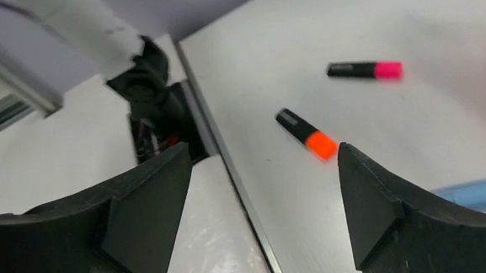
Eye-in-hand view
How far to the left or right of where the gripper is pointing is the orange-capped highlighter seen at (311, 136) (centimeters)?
right by 5.0 cm
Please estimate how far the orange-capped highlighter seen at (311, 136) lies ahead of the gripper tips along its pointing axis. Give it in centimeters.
about 16.4 cm
